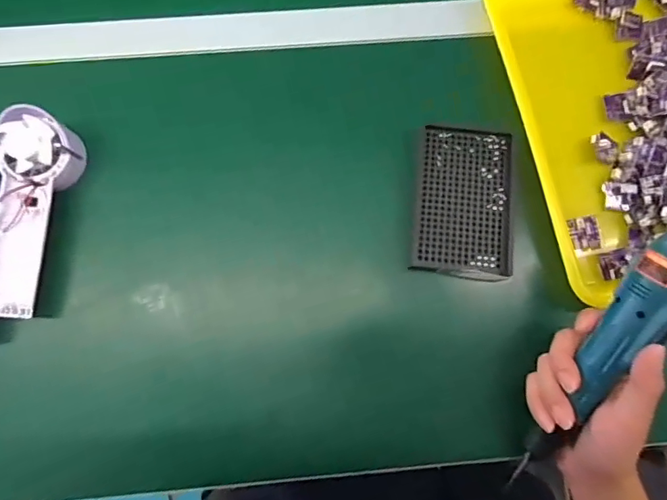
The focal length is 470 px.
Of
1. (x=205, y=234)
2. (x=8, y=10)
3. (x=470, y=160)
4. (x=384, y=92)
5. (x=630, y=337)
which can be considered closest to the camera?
(x=630, y=337)

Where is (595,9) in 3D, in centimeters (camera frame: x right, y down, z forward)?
(26.2, -24.1, 45.4)

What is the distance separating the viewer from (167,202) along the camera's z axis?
1.697 ft

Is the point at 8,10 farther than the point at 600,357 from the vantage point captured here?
Yes

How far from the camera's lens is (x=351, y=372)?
53.3 cm

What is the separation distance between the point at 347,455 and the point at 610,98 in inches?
17.68

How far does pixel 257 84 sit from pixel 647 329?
16.80 inches

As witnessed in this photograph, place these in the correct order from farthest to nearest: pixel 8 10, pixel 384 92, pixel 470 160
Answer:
1. pixel 8 10
2. pixel 384 92
3. pixel 470 160

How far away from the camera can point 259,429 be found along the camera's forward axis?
517mm

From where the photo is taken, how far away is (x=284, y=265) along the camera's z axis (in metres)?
0.549

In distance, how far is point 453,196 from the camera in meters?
0.430

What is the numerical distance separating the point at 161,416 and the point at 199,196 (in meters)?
0.232

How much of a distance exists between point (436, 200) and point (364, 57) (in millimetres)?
174

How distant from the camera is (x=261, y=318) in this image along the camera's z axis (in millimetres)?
543

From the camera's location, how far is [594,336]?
13.97 inches

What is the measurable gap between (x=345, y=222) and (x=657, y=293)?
0.305 m

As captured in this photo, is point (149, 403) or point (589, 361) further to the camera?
point (149, 403)

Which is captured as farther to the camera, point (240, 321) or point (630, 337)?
point (240, 321)

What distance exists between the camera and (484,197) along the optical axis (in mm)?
430

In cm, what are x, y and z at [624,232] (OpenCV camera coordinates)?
(26.9, -1.7, 43.2)

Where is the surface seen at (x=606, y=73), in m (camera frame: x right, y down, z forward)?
(0.269, -0.174, 0.450)

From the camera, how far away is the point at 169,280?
1.700 ft

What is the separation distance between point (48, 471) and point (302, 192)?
36.6 cm
